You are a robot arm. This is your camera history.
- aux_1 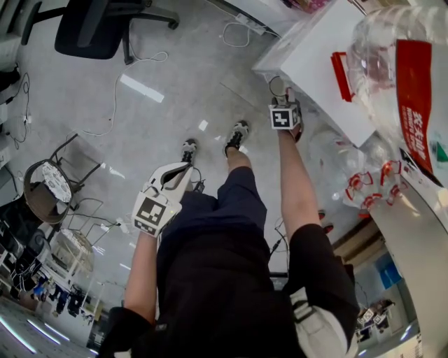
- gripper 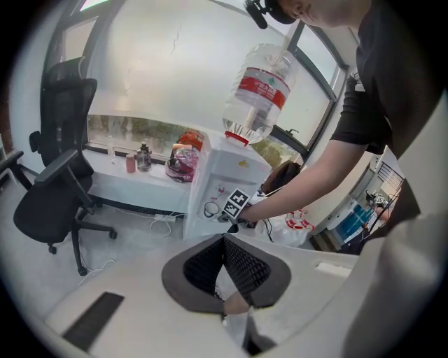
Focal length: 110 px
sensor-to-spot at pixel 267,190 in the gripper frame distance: 119.6 cm
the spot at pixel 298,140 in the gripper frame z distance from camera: 110.9 cm
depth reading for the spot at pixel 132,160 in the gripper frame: 67.0 cm
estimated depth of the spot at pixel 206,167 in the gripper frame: 40.1 cm
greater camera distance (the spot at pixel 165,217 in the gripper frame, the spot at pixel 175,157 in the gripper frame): the spot at pixel 165,217 in the gripper frame
